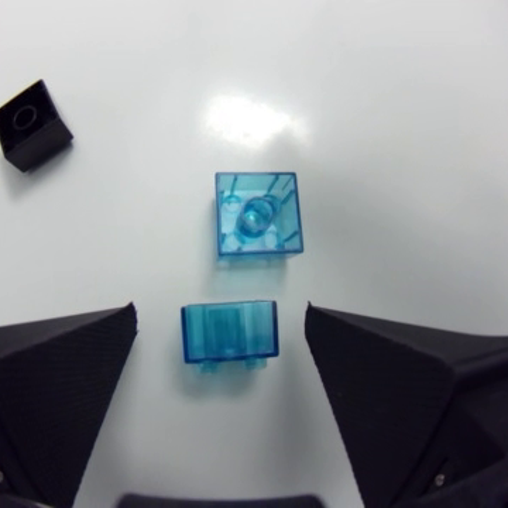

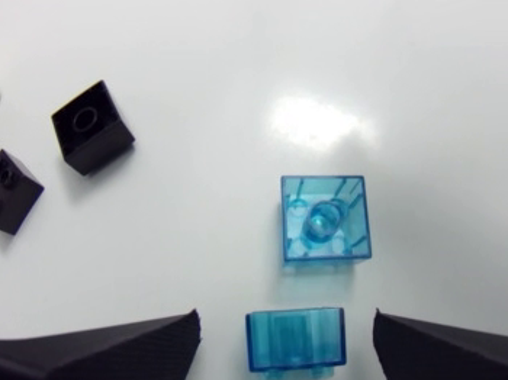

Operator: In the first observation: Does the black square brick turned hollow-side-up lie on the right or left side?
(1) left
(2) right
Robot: (1) left
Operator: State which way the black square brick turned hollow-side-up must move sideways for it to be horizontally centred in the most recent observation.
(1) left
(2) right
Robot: (2) right
